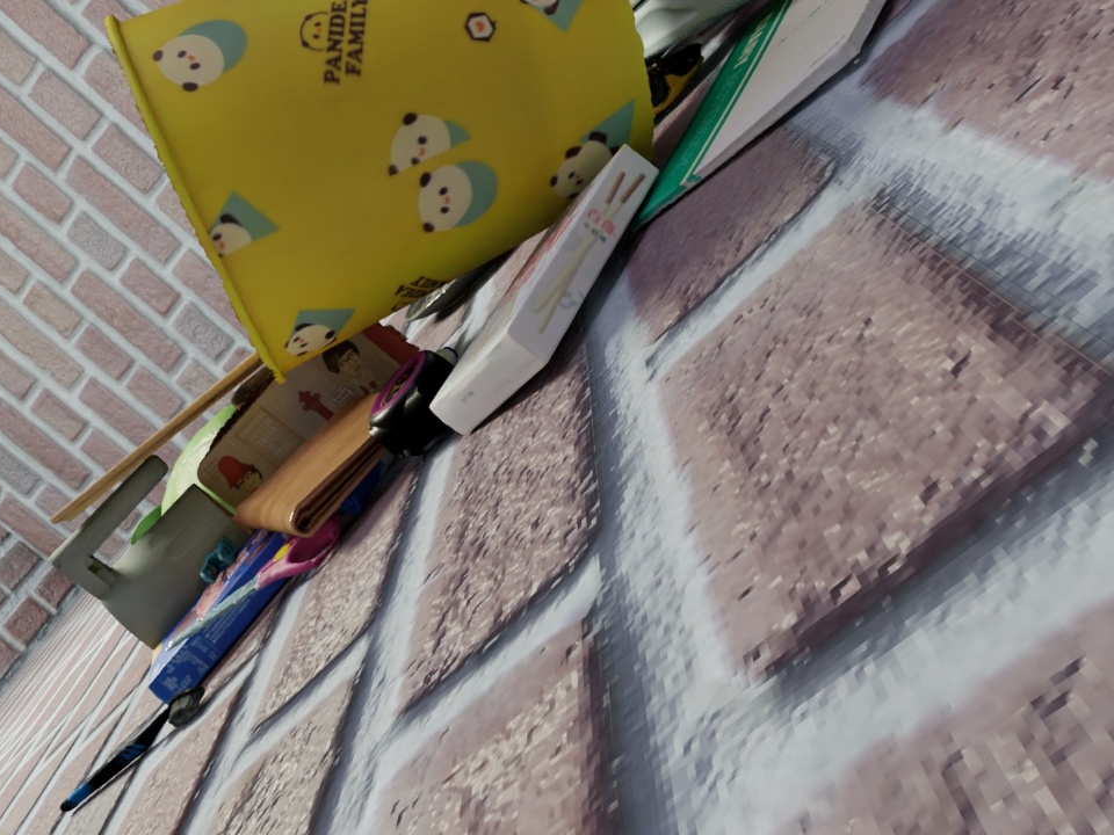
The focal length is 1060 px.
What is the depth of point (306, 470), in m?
0.638
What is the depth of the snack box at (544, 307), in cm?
54.7
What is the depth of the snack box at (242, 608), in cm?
69.2
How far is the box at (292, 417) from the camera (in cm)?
77.7
